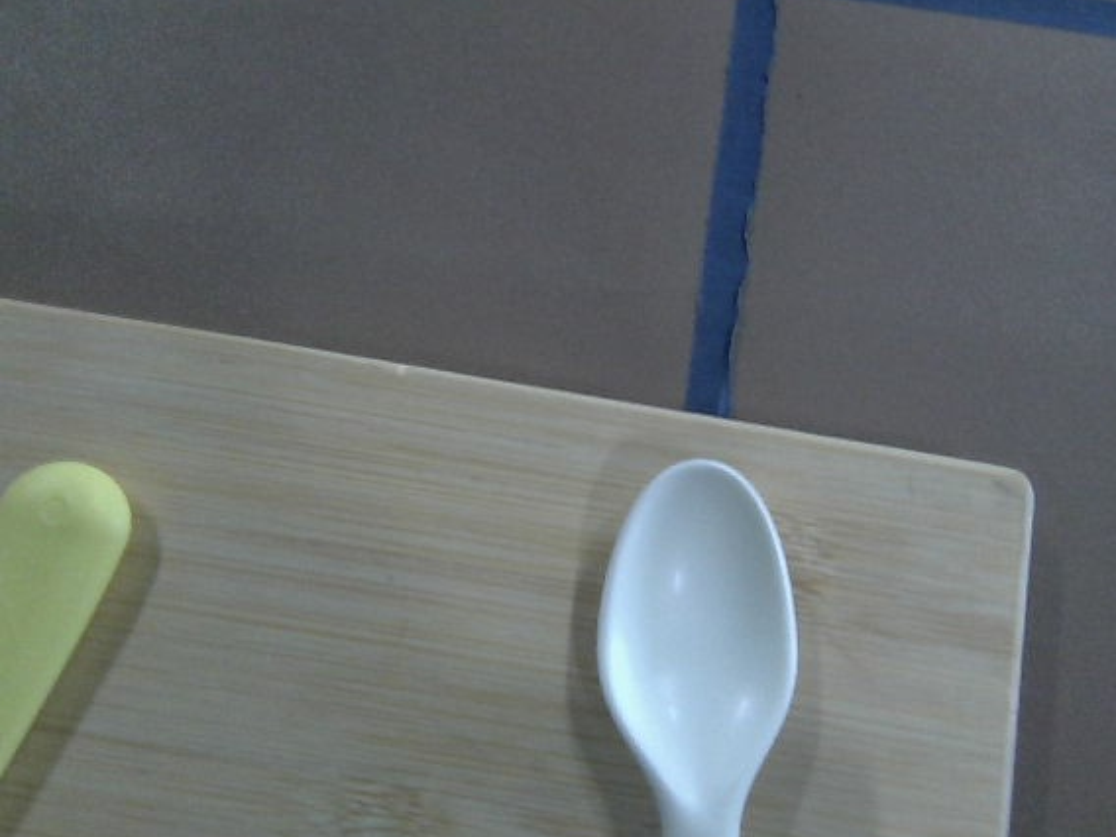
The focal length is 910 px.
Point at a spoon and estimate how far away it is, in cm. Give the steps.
Pixel: (696, 621)
Edges: (604, 690), (792, 690)
Apparent span = 792 - 604 = 188 px
Actual span ≈ 3.2 cm
Depth = focal length × actual span / apparent span = 910 × 3.2 / 188 = 15.5 cm
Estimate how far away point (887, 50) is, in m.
0.203
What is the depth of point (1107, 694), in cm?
17.7
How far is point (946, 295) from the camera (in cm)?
19.2
